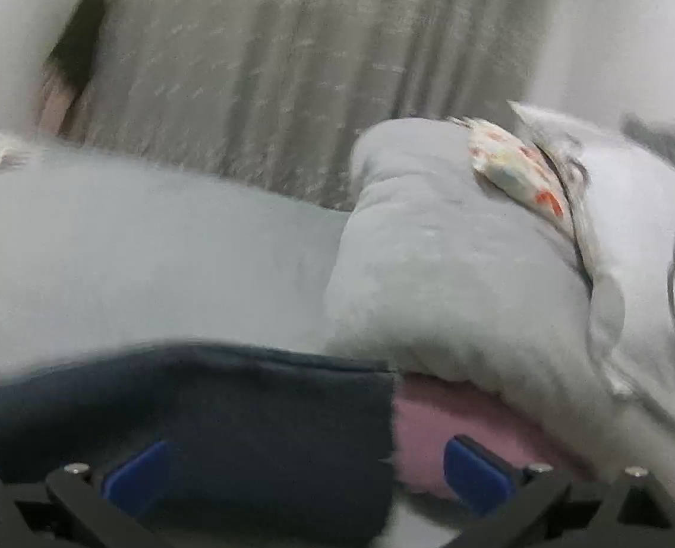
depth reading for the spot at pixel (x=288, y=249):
0.8 m
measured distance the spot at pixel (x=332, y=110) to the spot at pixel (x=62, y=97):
1.5 m
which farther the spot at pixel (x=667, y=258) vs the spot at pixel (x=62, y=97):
the spot at pixel (x=62, y=97)
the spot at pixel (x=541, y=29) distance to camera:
2.0 m
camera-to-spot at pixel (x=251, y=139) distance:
2.2 m
